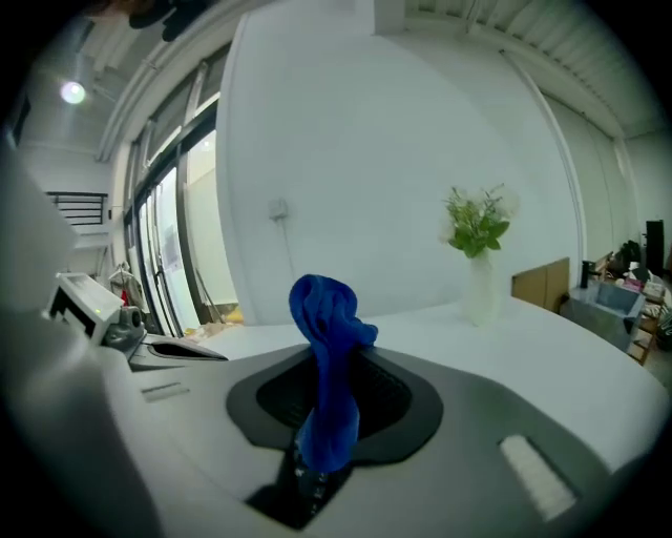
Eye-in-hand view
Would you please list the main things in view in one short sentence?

I can see a blue cloth, a vase of flowers on a white table, a white wall, dark-framed glass doors and some boxes on the right.

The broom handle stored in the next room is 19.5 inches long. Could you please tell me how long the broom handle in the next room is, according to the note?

19.5 inches

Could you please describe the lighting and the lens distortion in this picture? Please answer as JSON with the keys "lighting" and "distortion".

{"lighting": "bright indoor light", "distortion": "strong fisheye curvature with dark corners"}

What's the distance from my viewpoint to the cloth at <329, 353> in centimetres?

9 cm

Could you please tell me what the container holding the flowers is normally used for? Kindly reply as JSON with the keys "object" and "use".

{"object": "vase", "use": "holding and displaying flowers"}

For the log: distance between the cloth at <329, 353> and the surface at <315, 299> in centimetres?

4 cm

